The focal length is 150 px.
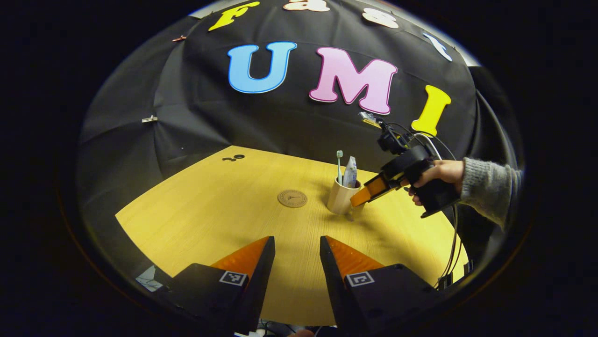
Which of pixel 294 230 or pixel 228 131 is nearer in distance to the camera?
pixel 294 230

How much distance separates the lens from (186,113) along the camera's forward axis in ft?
1.918

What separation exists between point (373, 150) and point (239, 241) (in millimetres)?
663

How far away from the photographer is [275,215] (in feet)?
1.219

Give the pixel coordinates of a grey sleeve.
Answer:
(486, 187)

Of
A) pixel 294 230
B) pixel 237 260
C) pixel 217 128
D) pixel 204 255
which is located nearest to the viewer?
pixel 237 260

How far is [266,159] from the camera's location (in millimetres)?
694

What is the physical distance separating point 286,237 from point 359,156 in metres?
0.545

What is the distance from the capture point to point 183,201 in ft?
1.107

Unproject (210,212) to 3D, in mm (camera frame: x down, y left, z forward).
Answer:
(123, 232, 333)

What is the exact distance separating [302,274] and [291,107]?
0.662 m

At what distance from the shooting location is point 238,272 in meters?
0.082

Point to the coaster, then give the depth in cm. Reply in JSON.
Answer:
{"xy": [292, 198], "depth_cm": 45.0}

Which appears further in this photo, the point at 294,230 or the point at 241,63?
the point at 241,63

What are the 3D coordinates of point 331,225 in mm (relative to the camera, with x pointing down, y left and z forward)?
(159, -84, 359)

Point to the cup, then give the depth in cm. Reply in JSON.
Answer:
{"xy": [342, 196], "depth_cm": 37.4}

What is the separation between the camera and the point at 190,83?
1.680ft

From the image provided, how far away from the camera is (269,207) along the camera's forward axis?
399 millimetres

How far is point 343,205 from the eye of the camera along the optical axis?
38.8cm

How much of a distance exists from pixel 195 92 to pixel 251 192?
2.281ft

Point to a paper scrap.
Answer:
[148, 277]
